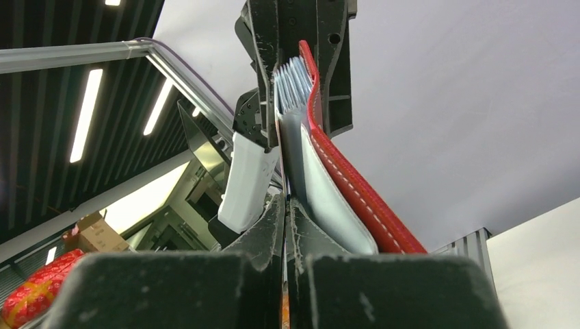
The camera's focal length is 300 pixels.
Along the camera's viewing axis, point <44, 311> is 2.38 m out.
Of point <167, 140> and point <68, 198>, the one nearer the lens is point <68, 198>.
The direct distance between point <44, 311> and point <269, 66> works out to 3.19 m.
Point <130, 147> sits 3.47 m from the camera.
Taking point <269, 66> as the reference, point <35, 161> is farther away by 2.22 m.
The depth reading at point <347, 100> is 0.23 m.
